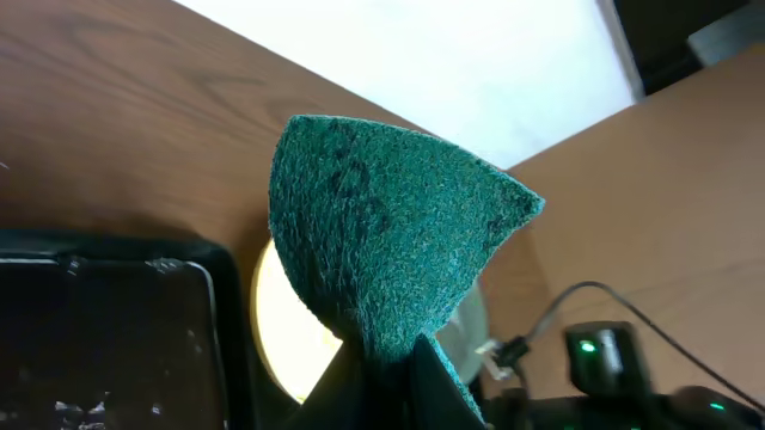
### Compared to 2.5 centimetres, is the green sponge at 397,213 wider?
Yes

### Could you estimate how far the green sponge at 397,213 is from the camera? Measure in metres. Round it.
About 0.09 metres

